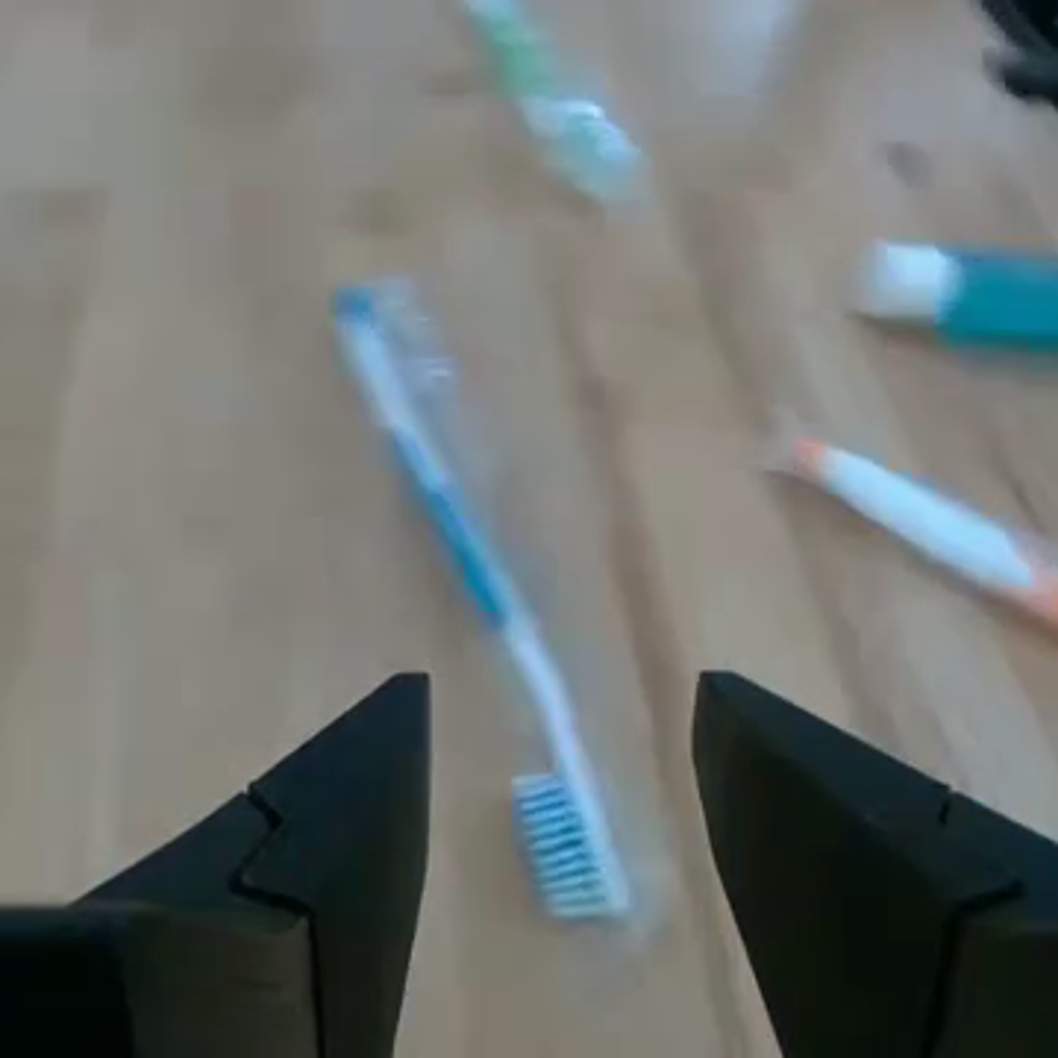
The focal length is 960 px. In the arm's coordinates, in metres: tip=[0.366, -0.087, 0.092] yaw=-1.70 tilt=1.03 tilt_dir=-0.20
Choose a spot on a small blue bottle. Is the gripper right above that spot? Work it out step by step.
Small blue bottle: pixel (1009, 298)
Where the gripper would land: (473, 944)
Error right in the picture: about 0.160 m
Error up in the picture: about 0.180 m
Picture right, in the arm's axes = (cos(yaw), sin(yaw)) = (cos(-1.70), sin(-1.70)) = (-0.129, -0.992)
Picture up, in the arm's axes = (-sin(yaw), cos(yaw)) = (0.992, -0.129)
Move = error right * picture right + error up * picture up = 0.160 * (-0.129, -0.992) + 0.180 * (0.992, -0.129) = (0.158, -0.182) m
Target = tip + move = (0.366, -0.087) + (0.158, -0.182) = (0.524, -0.269) m
Distance to move = sqrt(0.158^2 + (-0.182)^2) = 0.241 m
Lined up (within 0.02 m)? 0.241 >= 0.02, so no
